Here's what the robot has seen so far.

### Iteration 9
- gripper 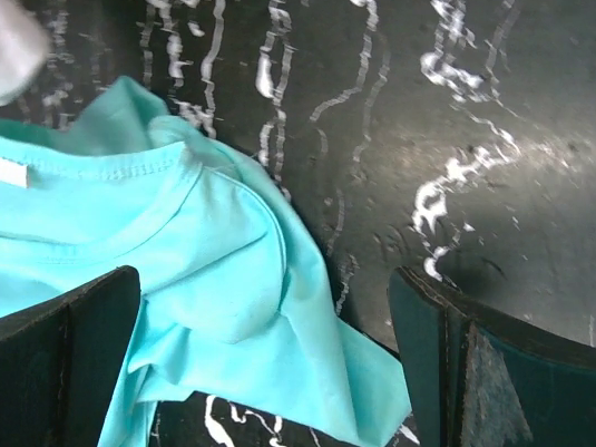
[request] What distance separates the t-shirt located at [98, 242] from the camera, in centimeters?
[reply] 24.0 centimetres
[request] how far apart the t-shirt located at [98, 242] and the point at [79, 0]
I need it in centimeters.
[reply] 20.8 centimetres
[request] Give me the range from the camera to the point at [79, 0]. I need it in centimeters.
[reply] 32.7 centimetres

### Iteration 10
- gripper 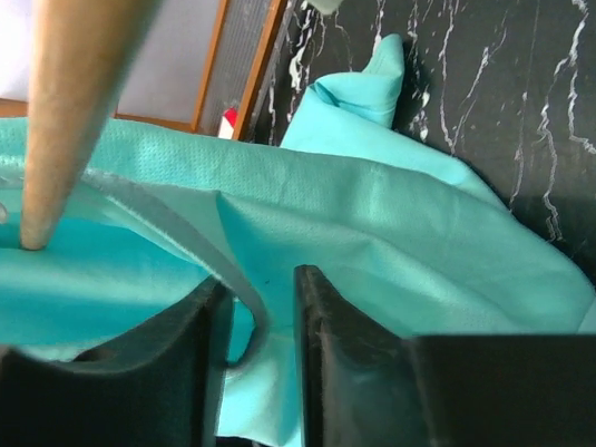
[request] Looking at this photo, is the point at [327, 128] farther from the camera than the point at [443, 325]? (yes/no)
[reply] yes

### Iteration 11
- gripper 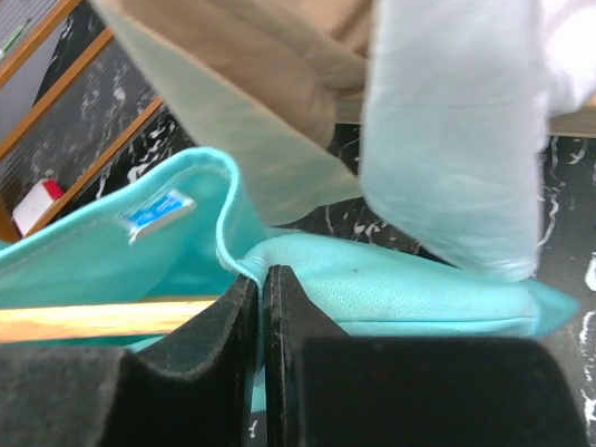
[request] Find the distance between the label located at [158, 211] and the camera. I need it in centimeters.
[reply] 15.1 centimetres
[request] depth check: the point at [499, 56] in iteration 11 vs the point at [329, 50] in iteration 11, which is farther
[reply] the point at [329, 50] in iteration 11
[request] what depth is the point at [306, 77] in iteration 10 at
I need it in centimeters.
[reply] 41.6 centimetres

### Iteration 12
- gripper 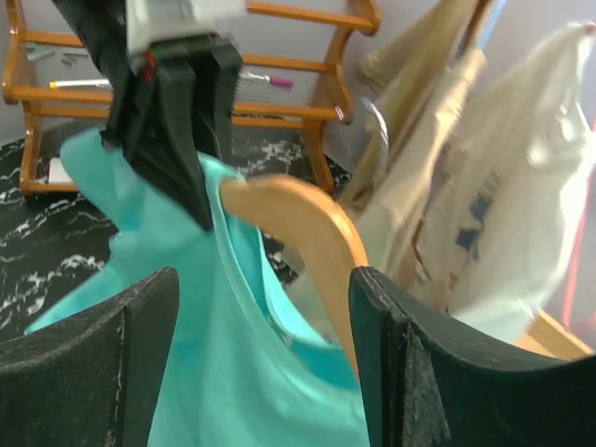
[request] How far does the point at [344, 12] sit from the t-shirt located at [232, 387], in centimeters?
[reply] 56.7 centimetres
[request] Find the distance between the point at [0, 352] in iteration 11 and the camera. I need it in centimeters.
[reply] 3.3 centimetres

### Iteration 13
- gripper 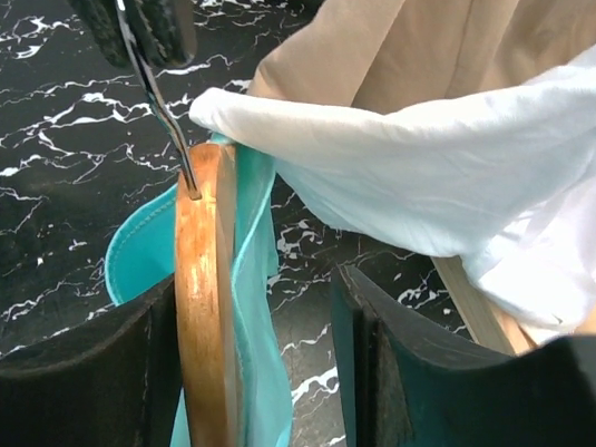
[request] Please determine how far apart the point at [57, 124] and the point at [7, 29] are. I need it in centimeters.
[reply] 13.2 centimetres
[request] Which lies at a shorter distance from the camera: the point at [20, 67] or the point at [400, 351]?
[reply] the point at [400, 351]
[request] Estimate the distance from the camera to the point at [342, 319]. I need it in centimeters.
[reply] 11.9 centimetres
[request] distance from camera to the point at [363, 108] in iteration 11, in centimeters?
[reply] 42.1 centimetres
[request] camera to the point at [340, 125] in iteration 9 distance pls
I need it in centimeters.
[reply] 25.3 centimetres
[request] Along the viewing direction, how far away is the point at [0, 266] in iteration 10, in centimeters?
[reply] 13.8 centimetres
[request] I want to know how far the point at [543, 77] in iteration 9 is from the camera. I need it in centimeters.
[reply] 21.3 centimetres
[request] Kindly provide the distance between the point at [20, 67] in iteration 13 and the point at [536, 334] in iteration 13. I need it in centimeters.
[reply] 57.8 centimetres
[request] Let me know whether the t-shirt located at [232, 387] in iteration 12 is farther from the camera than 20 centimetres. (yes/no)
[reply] yes
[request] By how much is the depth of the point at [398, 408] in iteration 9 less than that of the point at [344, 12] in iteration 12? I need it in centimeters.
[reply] 42.7 centimetres
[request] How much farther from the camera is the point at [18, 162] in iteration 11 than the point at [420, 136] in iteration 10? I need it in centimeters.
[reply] 35.3 centimetres
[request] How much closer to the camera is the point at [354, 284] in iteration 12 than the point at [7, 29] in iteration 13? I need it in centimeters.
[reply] 31.8 centimetres
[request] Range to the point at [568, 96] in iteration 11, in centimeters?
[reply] 20.8 centimetres
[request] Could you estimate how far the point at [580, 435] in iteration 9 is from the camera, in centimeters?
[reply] 6.2 centimetres
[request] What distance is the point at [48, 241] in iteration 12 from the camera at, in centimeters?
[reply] 60.5 centimetres
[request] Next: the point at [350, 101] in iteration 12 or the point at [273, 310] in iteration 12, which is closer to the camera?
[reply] the point at [273, 310] in iteration 12
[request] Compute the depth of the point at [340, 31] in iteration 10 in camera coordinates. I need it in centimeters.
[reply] 36.7 centimetres
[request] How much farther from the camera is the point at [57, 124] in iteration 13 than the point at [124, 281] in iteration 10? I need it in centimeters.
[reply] 28.7 centimetres
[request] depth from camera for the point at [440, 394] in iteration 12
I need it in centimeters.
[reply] 7.3 centimetres
